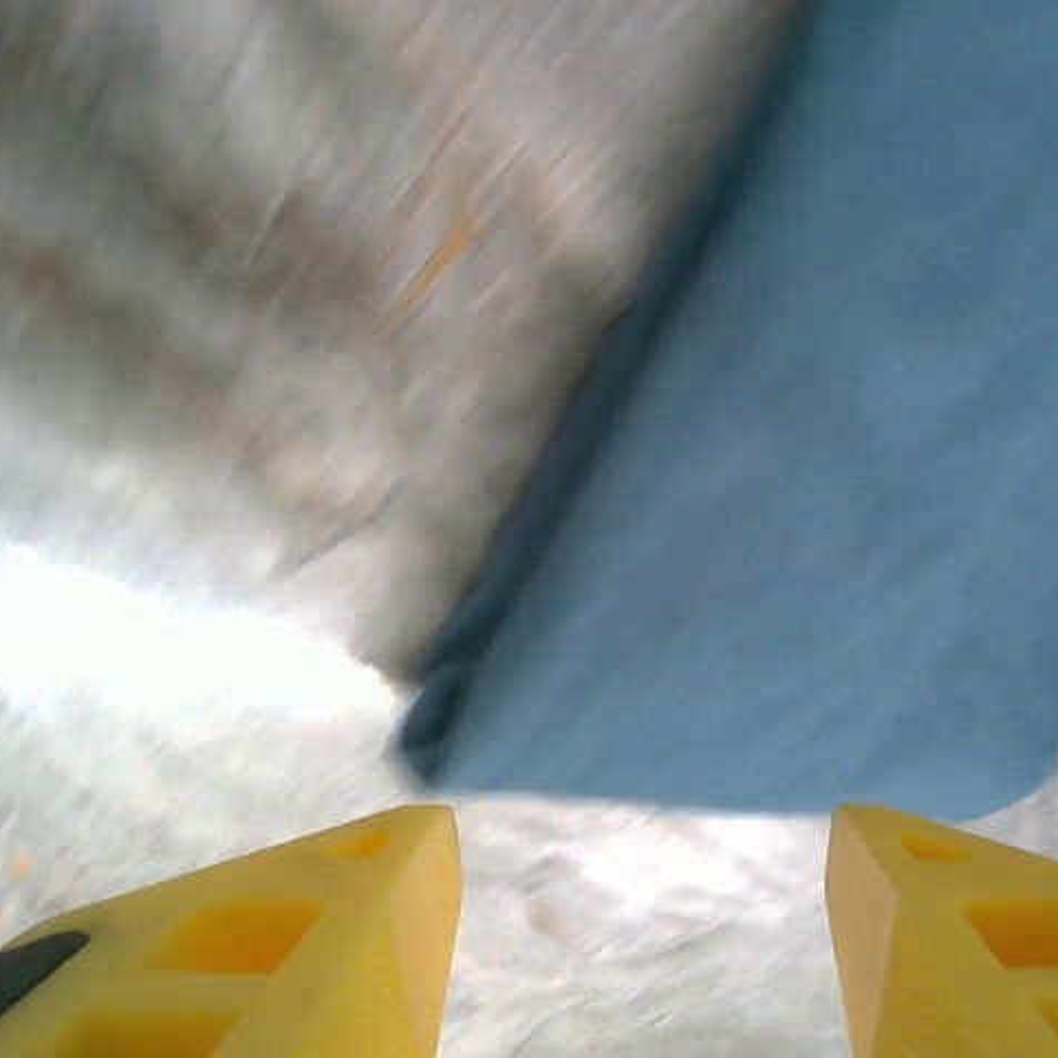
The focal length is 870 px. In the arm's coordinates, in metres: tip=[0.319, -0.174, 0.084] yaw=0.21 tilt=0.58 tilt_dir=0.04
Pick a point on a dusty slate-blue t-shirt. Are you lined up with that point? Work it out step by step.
Dusty slate-blue t-shirt: at (1008, 281)
Where the gripper would land: (412, 561)
Offset right in the image ≈ 0.120 m
Offset up in the image ≈ 0.032 m
Image right, in the arm's axes = (cos(yaw), sin(yaw)) = (cos(0.21), sin(0.21)) = (0.978, 0.208)
Image up, in the arm's axes = (-sin(yaw), cos(yaw)) = (-0.208, 0.978)
Move = offset right × image right + offset up × image up = 0.120 × (0.978, 0.208) + 0.032 × (-0.208, 0.978) = (0.111, 0.056) m
New position = tip + move = (0.319, -0.174) + (0.111, 0.056) = (0.430, -0.118) m
Length of the move = √(0.111² + 0.056²) = 0.124 m
Lined up (within 0.02 m)? 0.124 ≥ 0.02, so no
